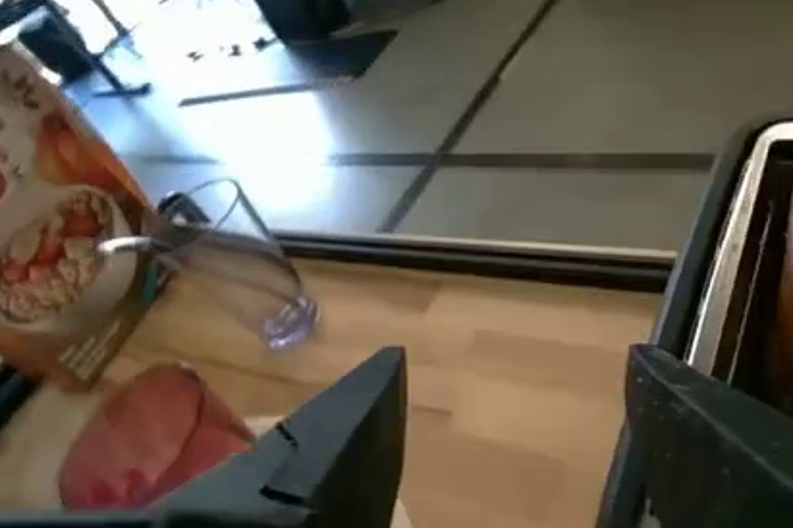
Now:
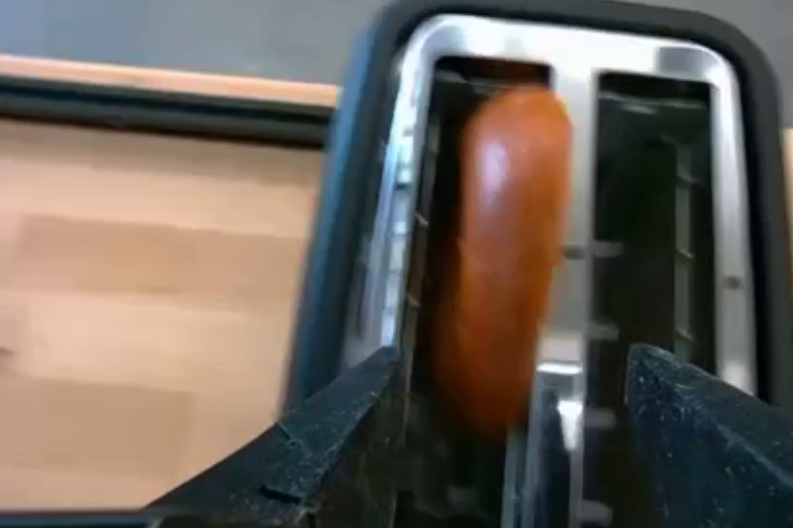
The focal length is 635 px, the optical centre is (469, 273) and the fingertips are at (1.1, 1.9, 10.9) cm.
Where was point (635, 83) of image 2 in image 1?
out of view
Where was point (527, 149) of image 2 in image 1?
out of view
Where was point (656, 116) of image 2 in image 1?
out of view
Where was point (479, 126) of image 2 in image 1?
out of view
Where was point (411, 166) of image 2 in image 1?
[746, 231]
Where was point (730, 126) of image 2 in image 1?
out of view
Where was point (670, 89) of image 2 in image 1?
out of view
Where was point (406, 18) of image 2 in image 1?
[751, 129]
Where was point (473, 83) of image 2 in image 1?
out of view
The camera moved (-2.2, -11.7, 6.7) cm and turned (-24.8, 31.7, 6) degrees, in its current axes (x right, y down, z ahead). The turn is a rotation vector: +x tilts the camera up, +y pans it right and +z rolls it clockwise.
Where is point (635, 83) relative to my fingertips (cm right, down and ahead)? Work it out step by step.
In image 1: out of view, so can't triangulate
Depth by eye ≈ 18.2 cm
Right of the camera = (x − centre x) × depth / focal length = (635 − 469) × 18.2 / 635 = 4.8 cm
Down from the camera = (y − centre y) × depth / focal length = (83 − 273) × 18.2 / 635 = -5.4 cm
From the fingertips = (right, down, depth) − fingertips = (4.8, -5.4, 18.2) − (1.1, 1.9, 10.9) = (3.7, -7.3, 7.3) cm
If I closed now, would that point be between the fingertips? no
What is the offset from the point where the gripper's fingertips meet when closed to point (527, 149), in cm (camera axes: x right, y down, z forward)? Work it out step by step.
In image 1: out of view, so can't triangulate
Depth by eye ≈ 15.3 cm
Right of the camera = (x − centre x) × depth / focal length = (527 − 469) × 15.3 / 635 = 1.4 cm
Down from the camera = (y − centre y) × depth / focal length = (149 − 273) × 15.3 / 635 = -3.0 cm
From the fingertips = (right, down, depth) − fingertips = (1.4, -3.0, 15.3) − (1.1, 1.9, 10.9) = (0.3, -4.9, 4.4) cm
If I closed now, would that point be between the fingertips? no
